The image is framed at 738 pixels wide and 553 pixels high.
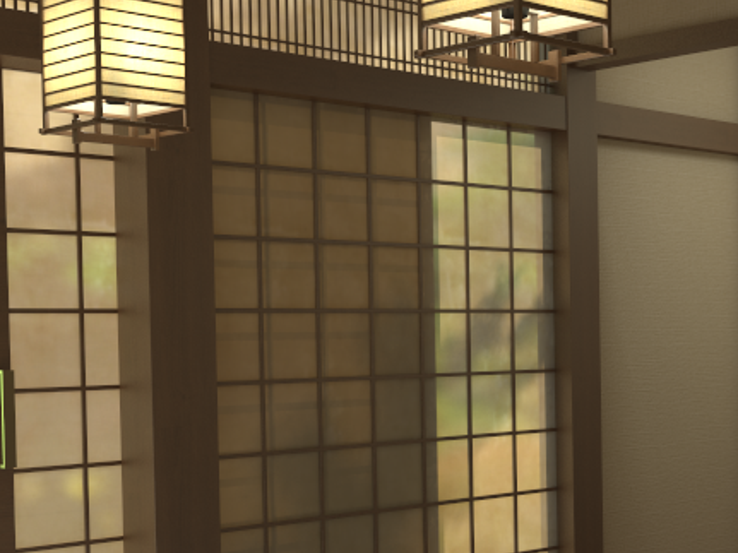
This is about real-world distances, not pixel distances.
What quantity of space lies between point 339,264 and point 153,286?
0.87 m

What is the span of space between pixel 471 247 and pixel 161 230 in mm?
1502

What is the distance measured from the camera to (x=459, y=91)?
5924 mm

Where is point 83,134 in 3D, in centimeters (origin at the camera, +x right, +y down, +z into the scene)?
(-59, -29, 327)

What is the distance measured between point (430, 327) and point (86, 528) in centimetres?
159

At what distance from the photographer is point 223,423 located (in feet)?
17.1

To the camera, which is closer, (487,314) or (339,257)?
(339,257)

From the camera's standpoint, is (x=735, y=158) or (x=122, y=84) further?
(x=735, y=158)

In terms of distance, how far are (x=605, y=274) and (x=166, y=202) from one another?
230cm

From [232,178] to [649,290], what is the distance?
90.5 inches

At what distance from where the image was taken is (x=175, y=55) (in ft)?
10.9

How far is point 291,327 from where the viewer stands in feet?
17.8

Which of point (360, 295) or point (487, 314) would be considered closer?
point (360, 295)

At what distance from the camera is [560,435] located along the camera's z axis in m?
6.32

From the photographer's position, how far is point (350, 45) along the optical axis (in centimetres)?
568

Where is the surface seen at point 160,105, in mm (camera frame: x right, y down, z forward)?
(-433, -355, 3274)

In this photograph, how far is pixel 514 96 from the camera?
6.13 meters

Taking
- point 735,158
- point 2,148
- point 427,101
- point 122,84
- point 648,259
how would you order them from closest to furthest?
point 122,84
point 2,148
point 427,101
point 648,259
point 735,158

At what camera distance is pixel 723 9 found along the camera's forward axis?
5837 millimetres

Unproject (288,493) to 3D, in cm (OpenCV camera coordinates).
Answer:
(-28, 77, 539)

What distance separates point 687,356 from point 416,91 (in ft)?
6.69

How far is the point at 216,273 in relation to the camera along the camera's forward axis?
17.2 ft

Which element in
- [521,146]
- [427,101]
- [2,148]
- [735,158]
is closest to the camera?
[2,148]
